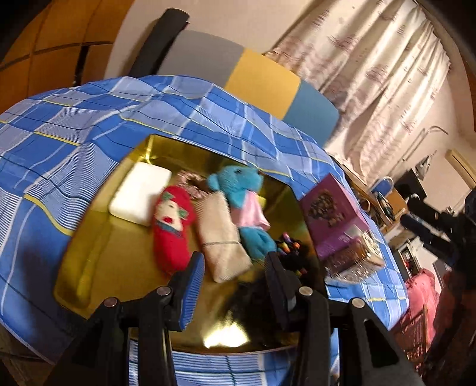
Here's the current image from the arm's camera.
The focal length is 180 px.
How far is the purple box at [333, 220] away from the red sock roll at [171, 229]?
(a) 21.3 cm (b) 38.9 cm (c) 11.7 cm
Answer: a
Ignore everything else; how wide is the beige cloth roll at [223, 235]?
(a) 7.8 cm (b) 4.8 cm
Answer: b
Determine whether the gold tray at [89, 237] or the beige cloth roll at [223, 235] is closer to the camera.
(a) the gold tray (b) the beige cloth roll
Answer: a
